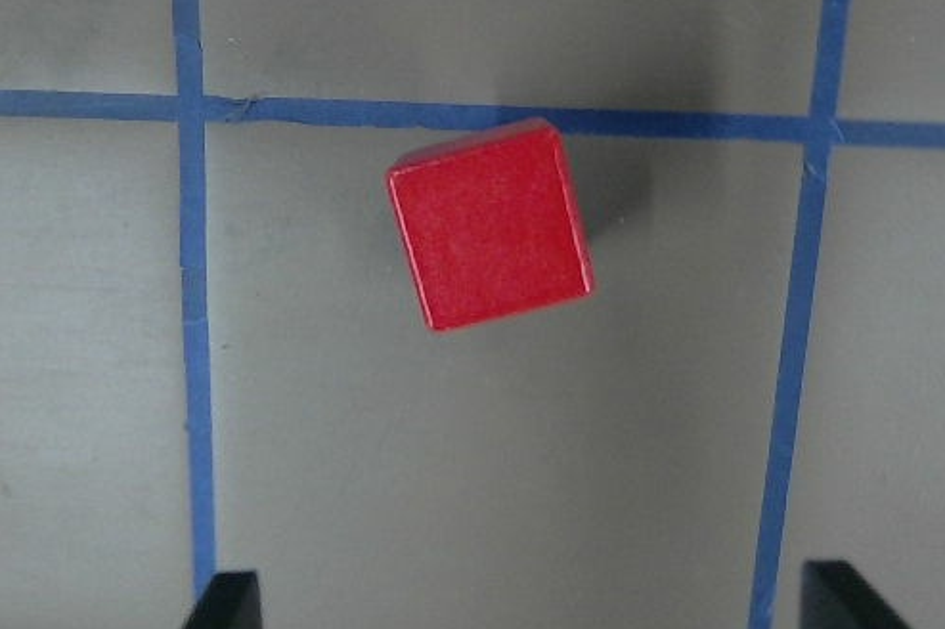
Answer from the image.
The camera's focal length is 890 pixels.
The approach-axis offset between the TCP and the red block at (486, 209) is 98 millimeters.
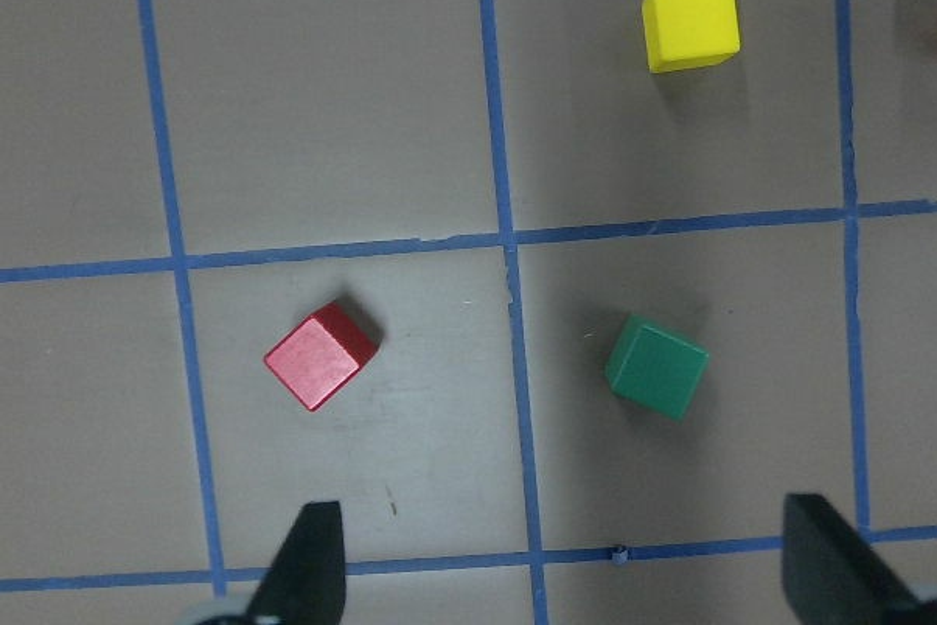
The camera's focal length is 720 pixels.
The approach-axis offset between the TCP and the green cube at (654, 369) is 304 millimeters.
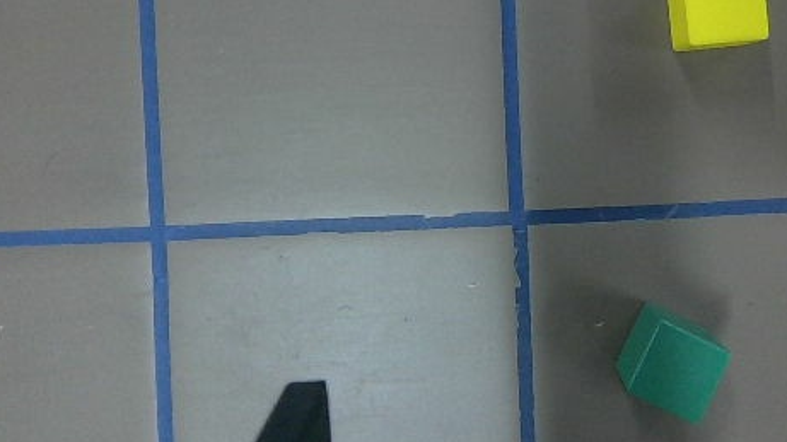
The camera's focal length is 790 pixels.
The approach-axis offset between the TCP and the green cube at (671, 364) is 307 millimeters.
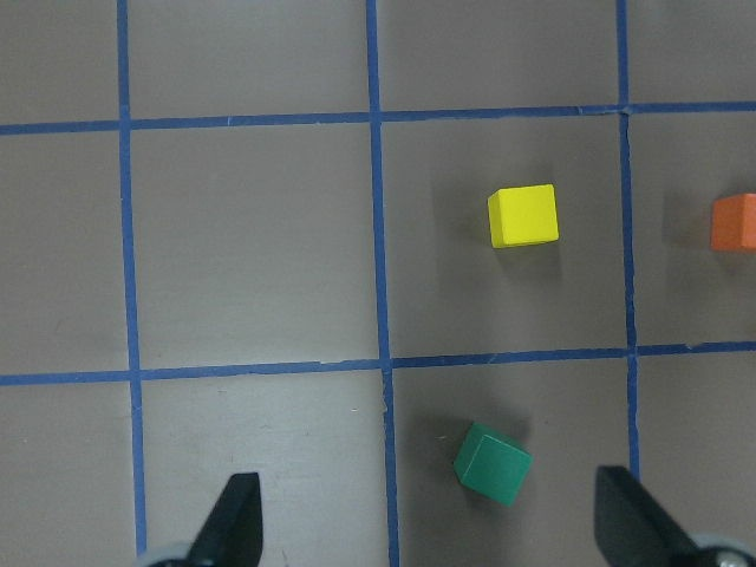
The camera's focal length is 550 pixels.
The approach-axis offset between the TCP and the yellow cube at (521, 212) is 335 millimeters.
